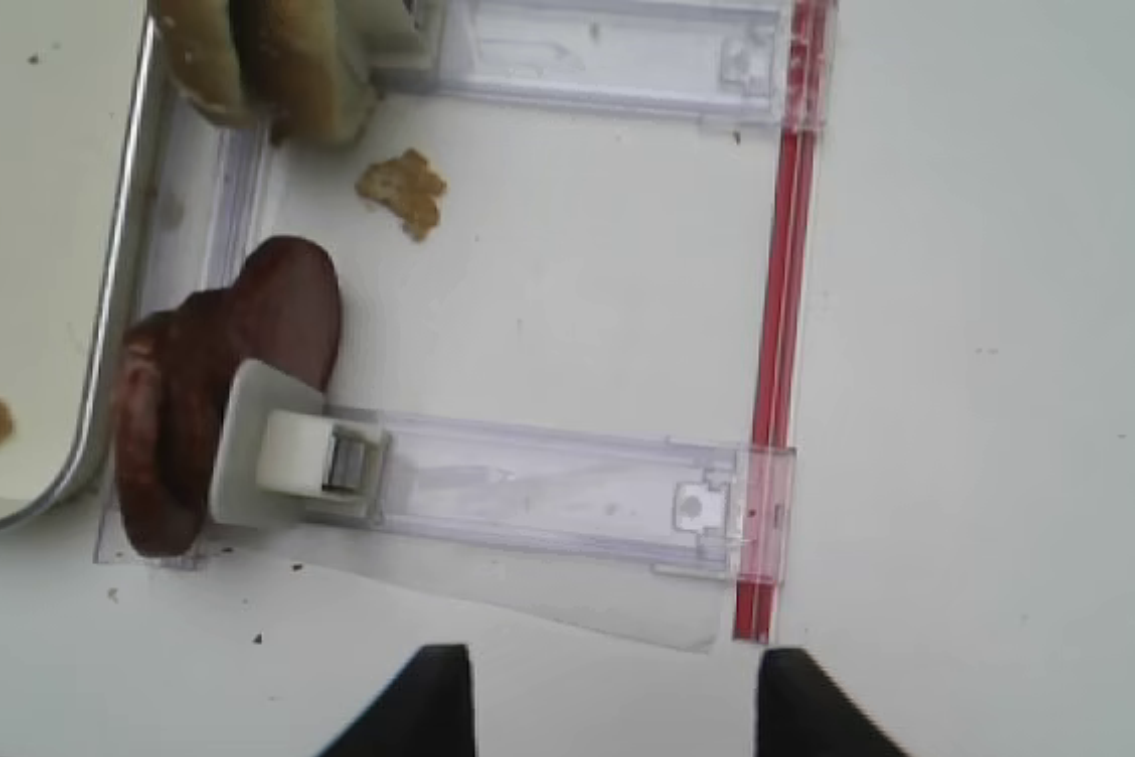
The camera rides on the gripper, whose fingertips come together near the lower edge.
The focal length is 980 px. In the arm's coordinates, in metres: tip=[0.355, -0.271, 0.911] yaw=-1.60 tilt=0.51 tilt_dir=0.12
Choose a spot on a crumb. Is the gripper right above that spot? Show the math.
Crumb: pixel (403, 182)
Where the gripper would land: (658, 642)
Error right in the image ≈ -0.076 m
Error up in the image ≈ 0.134 m
Image right, in the arm's axes = (cos(yaw), sin(yaw)) = (cos(-1.60), sin(-1.60)) = (-0.029, -1.000)
Image up, in the arm's axes = (-sin(yaw), cos(yaw)) = (1.000, -0.029)
Move = error right * image right + error up * image up = -0.076 * (-0.029, -1.000) + 0.134 * (1.000, -0.029) = (0.136, 0.072) m
New position = tip + move = (0.355, -0.271) + (0.136, 0.072) = (0.491, -0.199) m
Distance to move = sqrt(0.136^2 + 0.072^2) = 0.154 m
Lined up (within 0.02 m)? 0.154 >= 0.02, so no
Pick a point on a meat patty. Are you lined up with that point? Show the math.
Meat patty: pixel (278, 317)
Where the gripper would land: (658, 642)
Error right in the image ≈ -0.091 m
Error up in the image ≈ 0.080 m
Image right, in the arm's axes = (cos(yaw), sin(yaw)) = (cos(-1.60), sin(-1.60)) = (-0.029, -1.000)
Image up, in the arm's axes = (-sin(yaw), cos(yaw)) = (1.000, -0.029)
Move = error right * image right + error up * image up = -0.091 * (-0.029, -1.000) + 0.080 * (1.000, -0.029) = (0.083, 0.089) m
New position = tip + move = (0.355, -0.271) + (0.083, 0.089) = (0.438, -0.182) m
Distance to move = sqrt(0.083^2 + 0.089^2) = 0.122 m
Lined up (within 0.02 m)? 0.122 >= 0.02, so no
